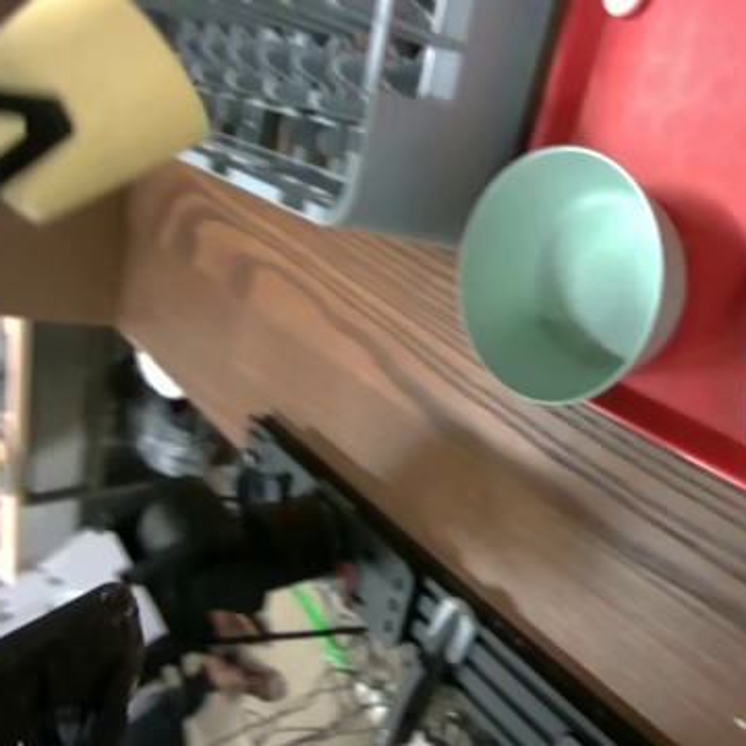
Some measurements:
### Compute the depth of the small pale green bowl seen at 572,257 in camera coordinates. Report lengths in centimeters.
Approx. 35.9 cm

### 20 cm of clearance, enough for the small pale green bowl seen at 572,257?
Yes

